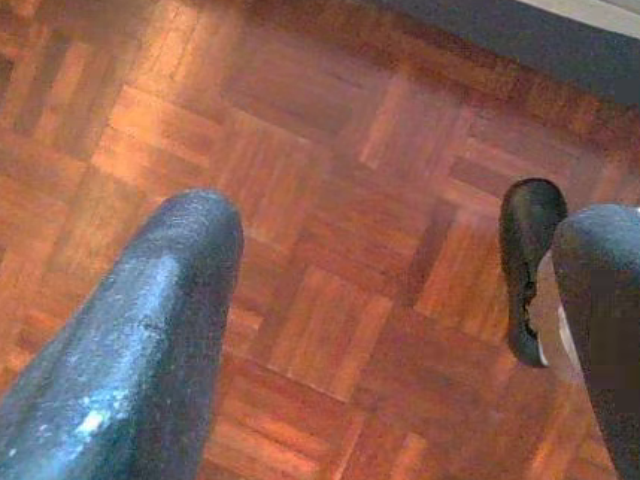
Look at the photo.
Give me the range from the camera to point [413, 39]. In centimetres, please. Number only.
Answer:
64.3
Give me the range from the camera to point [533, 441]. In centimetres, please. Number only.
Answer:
66.5
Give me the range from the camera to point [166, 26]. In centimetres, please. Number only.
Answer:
68.2
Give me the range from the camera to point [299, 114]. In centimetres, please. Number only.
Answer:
67.1
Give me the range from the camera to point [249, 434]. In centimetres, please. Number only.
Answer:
71.6
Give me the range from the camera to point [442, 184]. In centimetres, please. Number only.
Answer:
65.4
